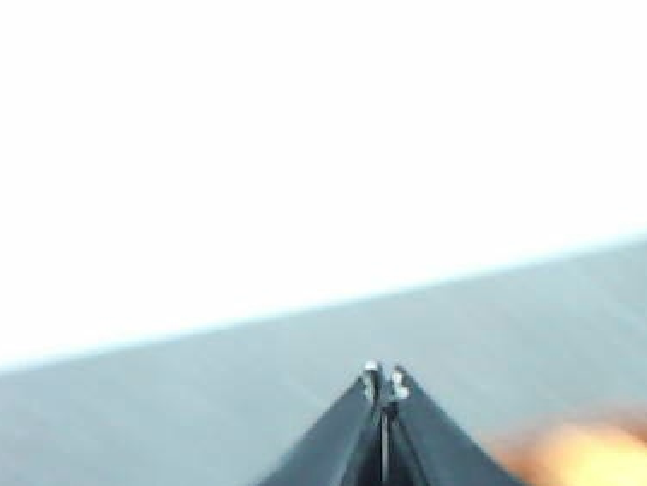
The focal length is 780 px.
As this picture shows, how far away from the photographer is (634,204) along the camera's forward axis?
0.817 m

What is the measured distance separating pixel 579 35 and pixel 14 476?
25.21 inches

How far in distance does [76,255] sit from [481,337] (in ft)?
1.324

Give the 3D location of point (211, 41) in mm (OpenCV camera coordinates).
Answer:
(-105, -191, 746)

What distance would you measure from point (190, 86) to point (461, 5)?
27.3 cm

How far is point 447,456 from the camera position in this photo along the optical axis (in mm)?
96

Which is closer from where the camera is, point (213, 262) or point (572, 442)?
point (572, 442)

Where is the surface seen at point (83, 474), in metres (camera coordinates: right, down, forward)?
(-0.179, 0.174, 0.603)

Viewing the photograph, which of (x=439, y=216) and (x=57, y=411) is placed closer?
(x=57, y=411)

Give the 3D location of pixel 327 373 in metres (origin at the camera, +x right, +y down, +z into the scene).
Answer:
(0.004, 0.118, 0.703)

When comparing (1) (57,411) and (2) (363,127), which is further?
(2) (363,127)

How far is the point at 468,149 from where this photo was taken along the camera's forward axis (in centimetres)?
78.6

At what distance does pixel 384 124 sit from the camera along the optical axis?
77.8 centimetres

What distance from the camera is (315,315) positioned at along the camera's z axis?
2.738ft

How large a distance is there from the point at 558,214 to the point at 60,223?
1.662ft

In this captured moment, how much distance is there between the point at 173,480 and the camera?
575 millimetres

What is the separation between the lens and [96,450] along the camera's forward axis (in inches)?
25.00

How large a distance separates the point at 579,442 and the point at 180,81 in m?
0.504

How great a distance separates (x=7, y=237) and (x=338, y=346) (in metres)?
0.337

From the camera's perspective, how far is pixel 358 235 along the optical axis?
80.2cm

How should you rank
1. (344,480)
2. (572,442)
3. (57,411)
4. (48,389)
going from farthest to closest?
(48,389), (57,411), (572,442), (344,480)

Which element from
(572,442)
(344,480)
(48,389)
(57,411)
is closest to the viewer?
(344,480)

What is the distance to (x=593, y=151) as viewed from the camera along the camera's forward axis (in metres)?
0.792
